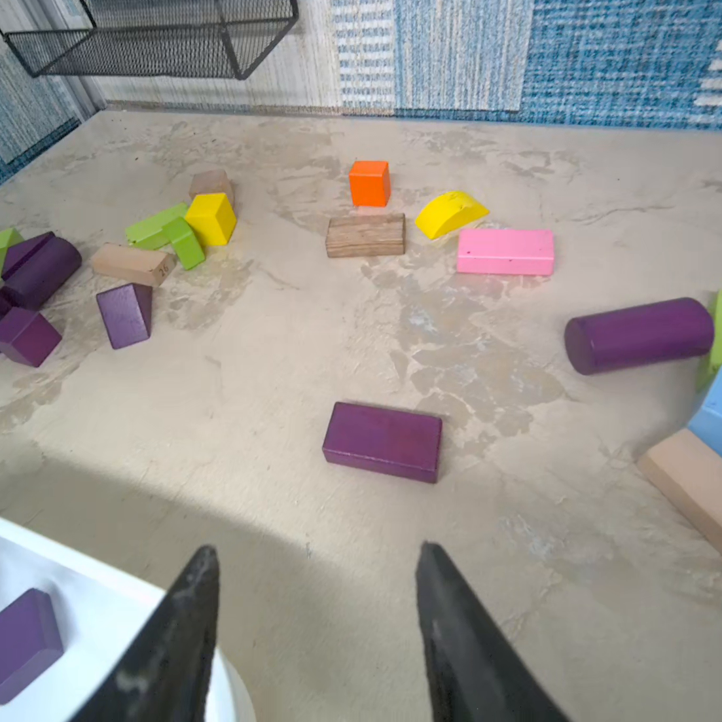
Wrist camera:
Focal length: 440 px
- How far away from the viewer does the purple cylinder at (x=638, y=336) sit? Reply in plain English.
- As far as I can tell, the purple cylinder at (x=638, y=336) is 0.226m from the camera.
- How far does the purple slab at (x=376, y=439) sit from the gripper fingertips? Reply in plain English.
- Right now, the purple slab at (x=376, y=439) is 0.139m from the gripper tips.
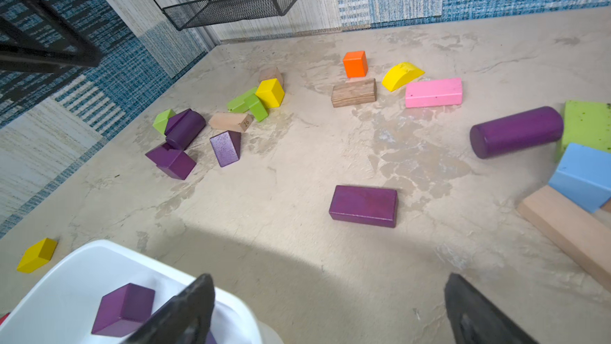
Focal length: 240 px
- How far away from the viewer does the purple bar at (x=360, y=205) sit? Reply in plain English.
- As far as I can tell, the purple bar at (x=360, y=205) is 0.213m from the camera.
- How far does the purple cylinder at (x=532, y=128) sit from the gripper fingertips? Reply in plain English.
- Right now, the purple cylinder at (x=532, y=128) is 0.209m from the gripper tips.
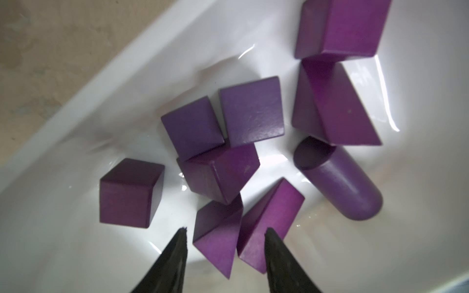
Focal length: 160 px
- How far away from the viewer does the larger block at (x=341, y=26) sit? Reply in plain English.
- As far as I can tell, the larger block at (x=341, y=26) is 0.075m from the camera.
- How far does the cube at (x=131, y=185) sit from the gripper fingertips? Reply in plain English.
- Right now, the cube at (x=131, y=185) is 0.061m from the gripper tips.
